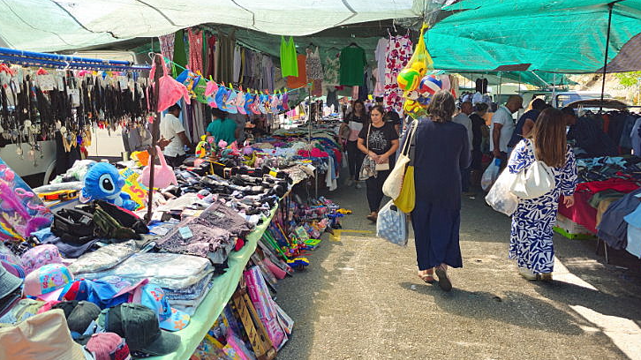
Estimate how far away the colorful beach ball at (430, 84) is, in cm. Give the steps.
Opposite edges: (419, 87), (442, 86)
Real span ≈ 26.4 cm
Span in the image = √((442 − 419)² + (87 − 86)²) = 23 px
Focal length ≈ 440 px
Depth = focal length × real span / span in the image = 440 × 26.4 / 23 = 505.0 cm
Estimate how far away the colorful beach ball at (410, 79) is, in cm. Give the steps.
Opposite edges: (396, 79), (421, 79)
Real span ≈ 28.7 cm
Span in the image = 421 − 396 = 25 px
Depth = focal length × real span / span in the image = 440 × 28.7 / 25 = 505.1 cm
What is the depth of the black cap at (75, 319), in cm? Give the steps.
Opposite edges: (58, 302), (84, 334)
Real span ≈ 17.4 cm
Span in the image = √((84 − 58)² + (334 − 302)²) = 41 px
Depth = focal length × real span / span in the image = 440 × 17.4 / 41 = 186.7 cm
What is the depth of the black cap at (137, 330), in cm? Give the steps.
Opposite edges: (113, 306), (168, 354)
Real span ≈ 31.2 cm
Span in the image = √((168 − 113)² + (354 − 306)²) = 73 px
Depth = focal length × real span / span in the image = 440 × 31.2 / 73 = 188.1 cm
